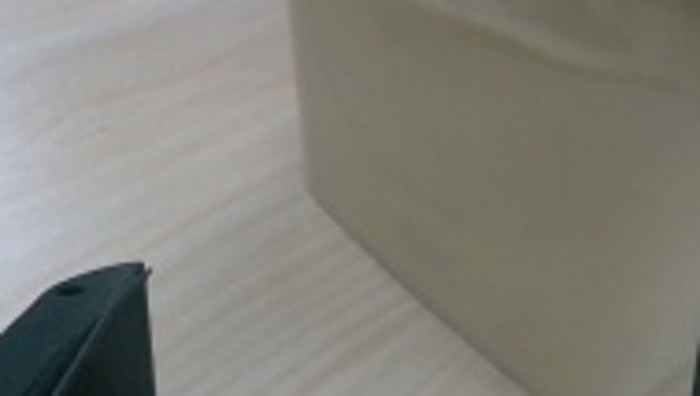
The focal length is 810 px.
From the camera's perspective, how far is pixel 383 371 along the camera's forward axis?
229mm

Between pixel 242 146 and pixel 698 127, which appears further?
pixel 242 146

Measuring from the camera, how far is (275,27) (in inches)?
13.79

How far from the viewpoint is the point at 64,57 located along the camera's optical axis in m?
0.332

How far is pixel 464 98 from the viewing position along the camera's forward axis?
180mm

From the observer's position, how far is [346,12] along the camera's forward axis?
0.204 meters

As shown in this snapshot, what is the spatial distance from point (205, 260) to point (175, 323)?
0.025 metres

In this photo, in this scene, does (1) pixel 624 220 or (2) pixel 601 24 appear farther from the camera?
(1) pixel 624 220

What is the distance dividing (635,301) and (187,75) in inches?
8.08

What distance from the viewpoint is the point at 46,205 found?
10.72 inches

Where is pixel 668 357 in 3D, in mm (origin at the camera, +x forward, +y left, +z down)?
(206, -83, 42)

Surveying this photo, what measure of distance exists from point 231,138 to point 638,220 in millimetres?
171

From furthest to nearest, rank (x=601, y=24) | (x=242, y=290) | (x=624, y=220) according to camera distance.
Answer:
(x=242, y=290)
(x=624, y=220)
(x=601, y=24)

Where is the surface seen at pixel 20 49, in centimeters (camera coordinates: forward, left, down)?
(33.5, 13.4, -6.0)

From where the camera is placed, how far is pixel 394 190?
0.742 ft

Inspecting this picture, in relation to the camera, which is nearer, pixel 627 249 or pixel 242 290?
pixel 627 249

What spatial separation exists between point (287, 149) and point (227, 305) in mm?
73

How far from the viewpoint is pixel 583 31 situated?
144mm

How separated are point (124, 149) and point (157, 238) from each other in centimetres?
4.7

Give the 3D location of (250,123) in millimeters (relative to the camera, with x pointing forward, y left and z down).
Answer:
(305, 37, -27)

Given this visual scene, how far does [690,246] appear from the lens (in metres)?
0.169

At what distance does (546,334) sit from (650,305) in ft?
0.097

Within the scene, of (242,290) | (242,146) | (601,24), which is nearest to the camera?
(601,24)
